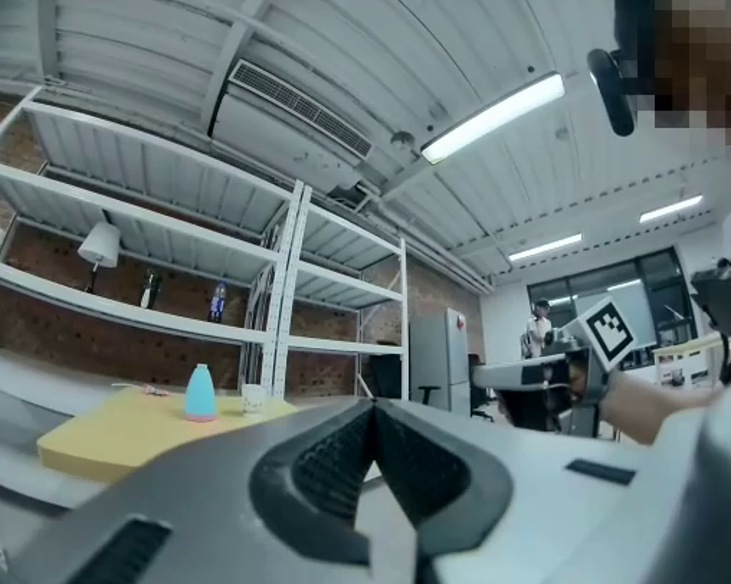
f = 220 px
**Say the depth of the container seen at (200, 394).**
44.6 cm

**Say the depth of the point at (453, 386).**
213.3 cm

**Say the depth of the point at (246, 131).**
142.0 cm

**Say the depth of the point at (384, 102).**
150.2 cm

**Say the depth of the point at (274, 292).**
106.1 cm

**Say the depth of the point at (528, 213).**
261.7 cm

